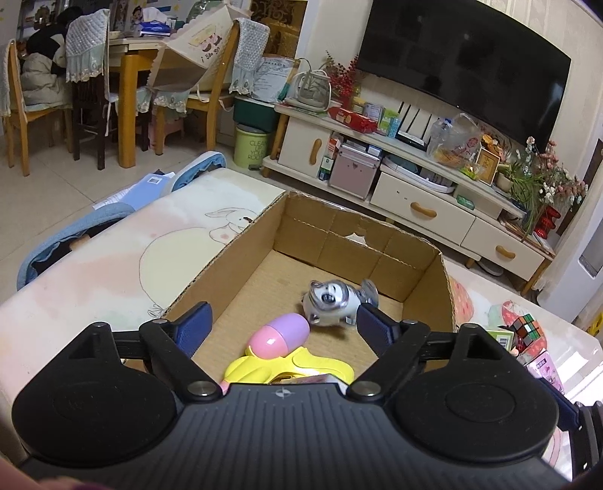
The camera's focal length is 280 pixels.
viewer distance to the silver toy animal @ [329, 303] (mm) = 245
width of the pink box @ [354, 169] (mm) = 196
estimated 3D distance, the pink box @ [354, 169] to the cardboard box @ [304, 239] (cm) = 101
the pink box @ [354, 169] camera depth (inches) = 49
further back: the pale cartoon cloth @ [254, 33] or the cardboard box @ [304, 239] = pale cartoon cloth
